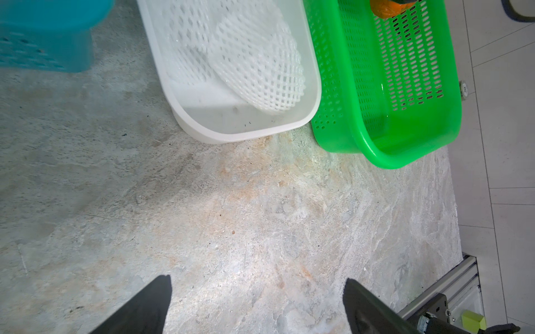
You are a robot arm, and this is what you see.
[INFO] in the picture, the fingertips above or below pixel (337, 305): above
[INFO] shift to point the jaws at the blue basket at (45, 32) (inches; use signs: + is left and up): +3.7, +4.1
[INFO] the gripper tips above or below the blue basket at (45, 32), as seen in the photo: below
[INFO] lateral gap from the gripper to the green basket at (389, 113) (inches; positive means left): -9.9
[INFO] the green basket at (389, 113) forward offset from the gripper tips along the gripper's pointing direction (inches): 12.2
